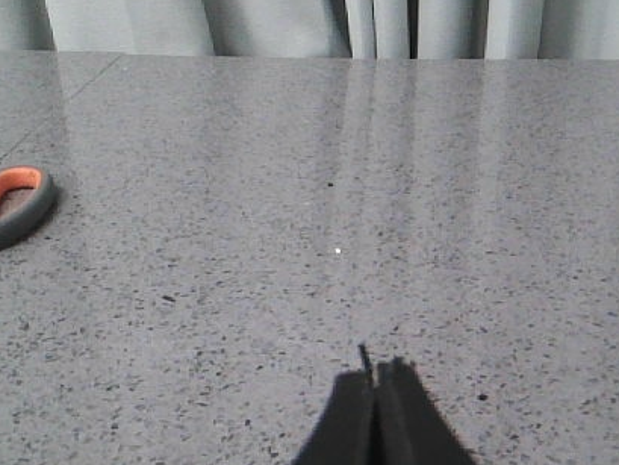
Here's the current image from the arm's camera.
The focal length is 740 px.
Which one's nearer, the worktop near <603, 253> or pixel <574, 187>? worktop near <603, 253>
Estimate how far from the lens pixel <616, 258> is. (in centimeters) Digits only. 31
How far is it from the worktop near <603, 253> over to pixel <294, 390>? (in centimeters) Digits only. 15
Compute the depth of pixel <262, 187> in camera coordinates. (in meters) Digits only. 0.39
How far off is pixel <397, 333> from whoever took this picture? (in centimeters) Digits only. 27
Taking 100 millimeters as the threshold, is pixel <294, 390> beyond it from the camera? yes
